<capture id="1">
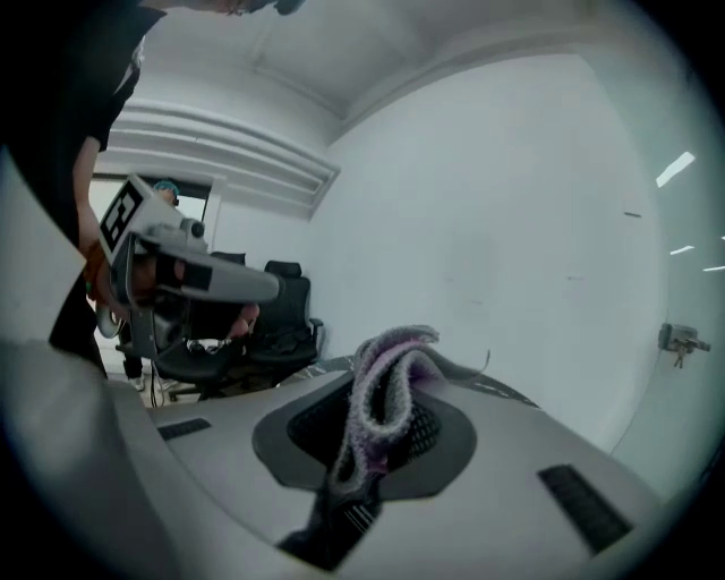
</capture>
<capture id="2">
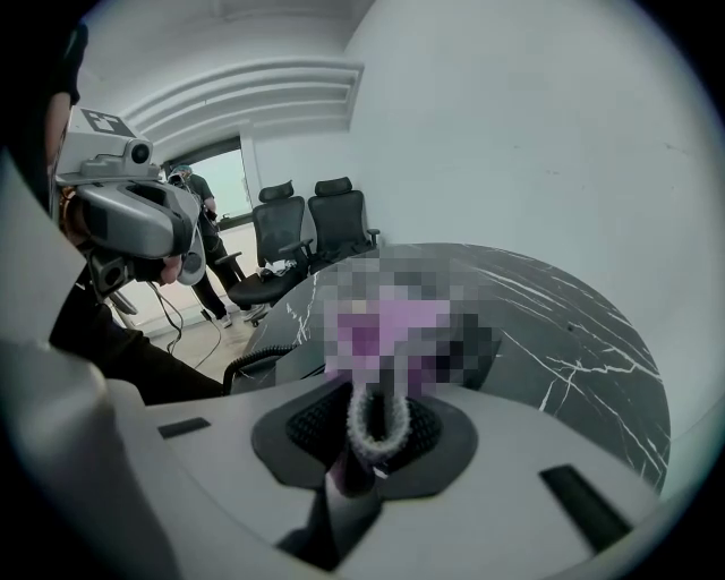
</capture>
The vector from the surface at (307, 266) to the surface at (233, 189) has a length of 137.2 cm.
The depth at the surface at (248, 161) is 118.1 cm.
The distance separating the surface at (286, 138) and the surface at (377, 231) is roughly 127.7 cm.
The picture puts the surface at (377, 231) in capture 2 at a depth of 128.6 cm.
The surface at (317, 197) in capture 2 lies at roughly 146.3 cm from the camera.
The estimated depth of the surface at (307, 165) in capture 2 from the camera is 138.6 cm.
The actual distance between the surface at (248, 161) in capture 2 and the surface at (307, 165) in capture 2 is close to 56.4 cm.
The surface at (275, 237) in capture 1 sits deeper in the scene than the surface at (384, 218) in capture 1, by 55.7 cm.
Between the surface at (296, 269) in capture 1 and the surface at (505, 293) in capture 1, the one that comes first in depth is the surface at (505, 293) in capture 1.
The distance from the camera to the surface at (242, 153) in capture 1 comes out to 111.0 cm.
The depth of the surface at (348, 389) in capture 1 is 8.5 cm.
